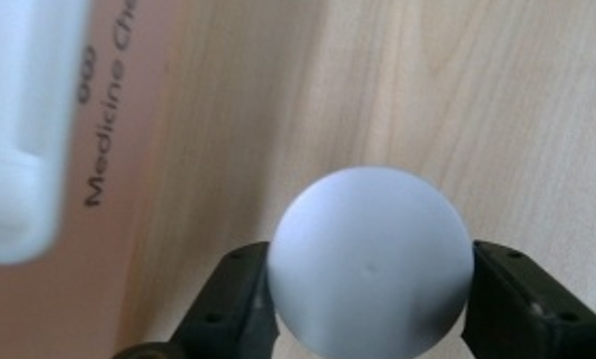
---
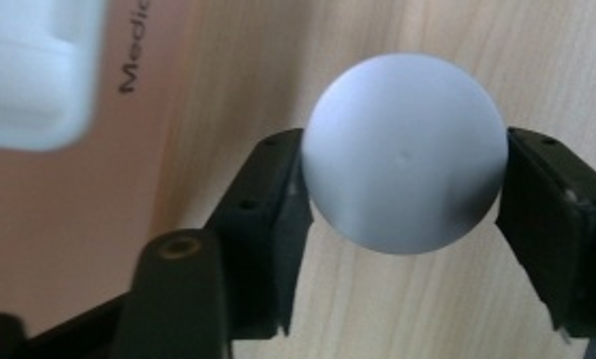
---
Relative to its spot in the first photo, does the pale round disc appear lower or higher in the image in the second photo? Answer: Higher
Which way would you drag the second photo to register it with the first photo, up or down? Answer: Down
